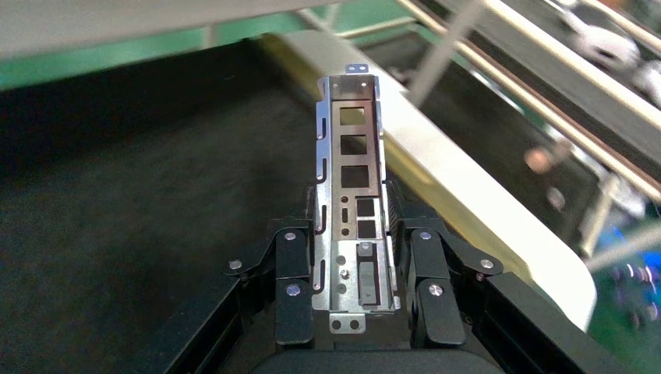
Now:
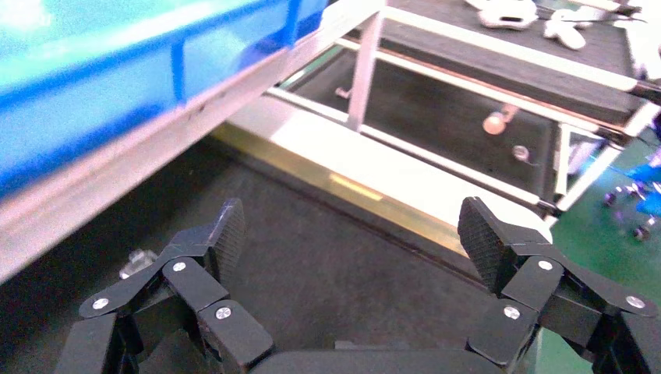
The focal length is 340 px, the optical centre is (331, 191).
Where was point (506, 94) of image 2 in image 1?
[577, 129]
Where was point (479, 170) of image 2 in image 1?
hidden
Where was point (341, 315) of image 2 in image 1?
hidden
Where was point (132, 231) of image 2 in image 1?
[142, 113]
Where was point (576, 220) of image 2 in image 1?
hidden
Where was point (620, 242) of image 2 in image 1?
[613, 322]
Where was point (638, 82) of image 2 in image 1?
out of view
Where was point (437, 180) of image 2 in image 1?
[493, 187]
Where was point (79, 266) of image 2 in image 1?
[65, 129]
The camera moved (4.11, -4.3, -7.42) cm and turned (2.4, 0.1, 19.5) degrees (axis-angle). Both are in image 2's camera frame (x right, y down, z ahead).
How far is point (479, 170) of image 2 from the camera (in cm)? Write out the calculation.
In image 1: hidden, so can't triangulate
Depth ~ 111.2 cm
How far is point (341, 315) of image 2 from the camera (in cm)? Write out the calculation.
In image 1: hidden, so can't triangulate
Depth ~ 37.5 cm
